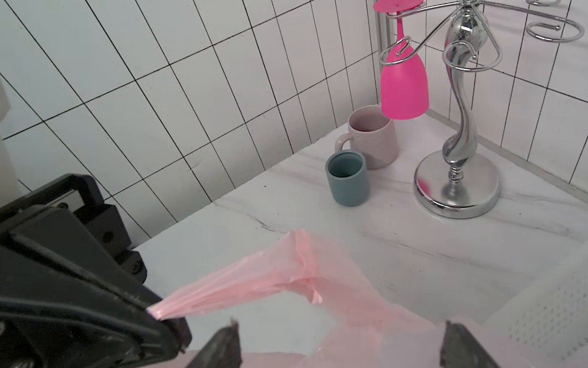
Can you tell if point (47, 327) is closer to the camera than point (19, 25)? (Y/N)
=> Y
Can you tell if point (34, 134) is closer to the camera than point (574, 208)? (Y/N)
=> N
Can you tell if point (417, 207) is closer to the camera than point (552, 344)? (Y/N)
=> N
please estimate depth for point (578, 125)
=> ~442 mm
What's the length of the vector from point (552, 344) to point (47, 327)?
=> ~468 mm
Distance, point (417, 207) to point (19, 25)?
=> ~636 mm
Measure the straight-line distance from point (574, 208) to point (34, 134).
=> ~852 mm
